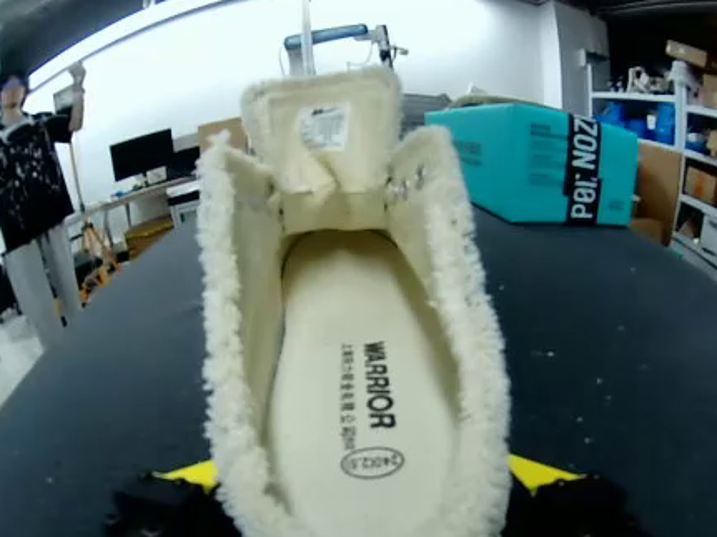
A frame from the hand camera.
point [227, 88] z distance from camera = 285 centimeters
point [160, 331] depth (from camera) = 21 centimeters
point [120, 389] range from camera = 15 centimeters
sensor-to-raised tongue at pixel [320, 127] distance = 17 centimeters
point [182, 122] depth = 286 centimeters
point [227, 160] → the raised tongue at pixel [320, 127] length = 7 centimeters
